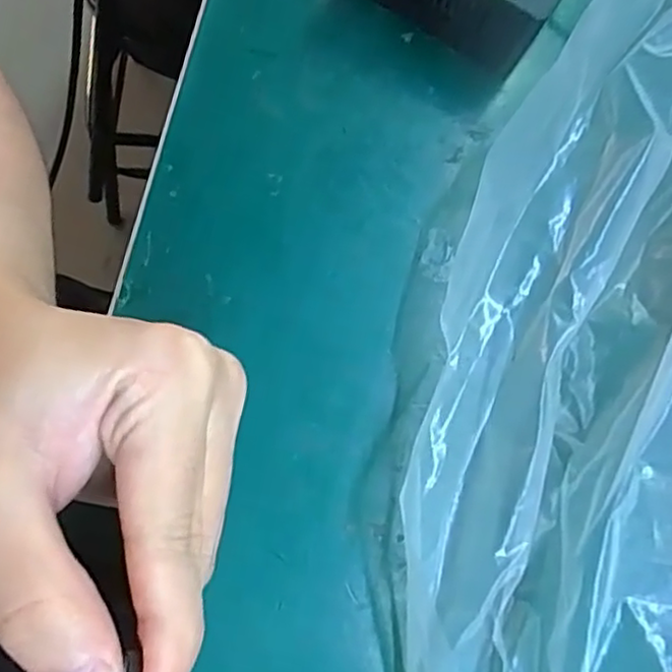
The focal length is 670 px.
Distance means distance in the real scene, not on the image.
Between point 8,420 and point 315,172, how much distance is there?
0.150m

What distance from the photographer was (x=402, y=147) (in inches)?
10.09

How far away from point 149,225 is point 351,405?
0.096 m

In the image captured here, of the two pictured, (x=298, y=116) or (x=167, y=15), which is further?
(x=167, y=15)

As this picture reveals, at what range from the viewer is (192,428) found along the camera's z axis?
0.146 meters

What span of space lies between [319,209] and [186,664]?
0.524ft

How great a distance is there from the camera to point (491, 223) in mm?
242

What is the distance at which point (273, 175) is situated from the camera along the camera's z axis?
245 mm

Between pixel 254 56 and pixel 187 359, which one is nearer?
pixel 187 359

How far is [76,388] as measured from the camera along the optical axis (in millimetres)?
145

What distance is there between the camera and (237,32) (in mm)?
257

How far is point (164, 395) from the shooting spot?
0.146 m

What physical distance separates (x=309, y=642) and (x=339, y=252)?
0.428ft

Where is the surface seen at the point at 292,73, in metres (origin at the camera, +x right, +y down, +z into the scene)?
(-0.018, -0.102, 0.259)

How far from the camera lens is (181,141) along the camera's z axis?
24.0cm

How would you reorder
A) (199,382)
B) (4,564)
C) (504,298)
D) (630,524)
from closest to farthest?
(4,564), (199,382), (630,524), (504,298)

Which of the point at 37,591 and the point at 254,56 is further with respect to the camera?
the point at 254,56

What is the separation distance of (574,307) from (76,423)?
15.7 cm

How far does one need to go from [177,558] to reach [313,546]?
0.085 m

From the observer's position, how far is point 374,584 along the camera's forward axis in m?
0.220

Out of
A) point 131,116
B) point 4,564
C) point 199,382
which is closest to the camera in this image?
point 4,564

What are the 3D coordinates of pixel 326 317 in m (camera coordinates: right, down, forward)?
(-0.005, -0.007, 0.239)

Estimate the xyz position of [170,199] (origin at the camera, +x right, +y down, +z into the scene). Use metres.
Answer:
(-0.061, -0.050, 0.237)
